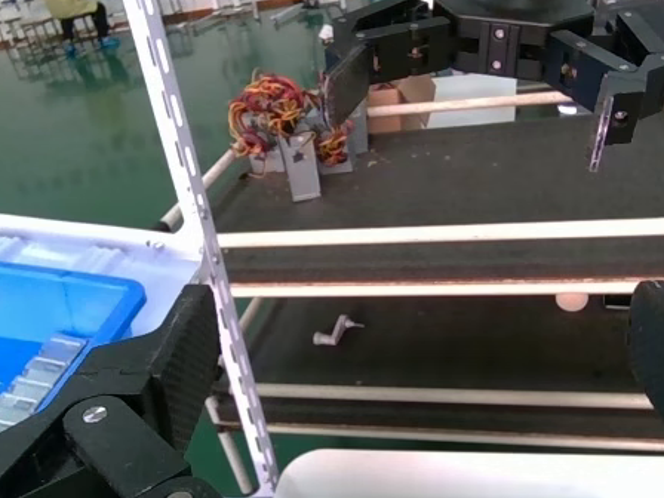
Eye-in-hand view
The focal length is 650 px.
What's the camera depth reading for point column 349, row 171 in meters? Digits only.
1.58

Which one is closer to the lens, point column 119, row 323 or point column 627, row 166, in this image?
point column 119, row 323

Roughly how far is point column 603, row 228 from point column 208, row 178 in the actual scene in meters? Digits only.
0.90

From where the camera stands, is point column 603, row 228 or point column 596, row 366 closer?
point column 603, row 228

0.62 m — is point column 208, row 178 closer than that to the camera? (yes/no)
No.

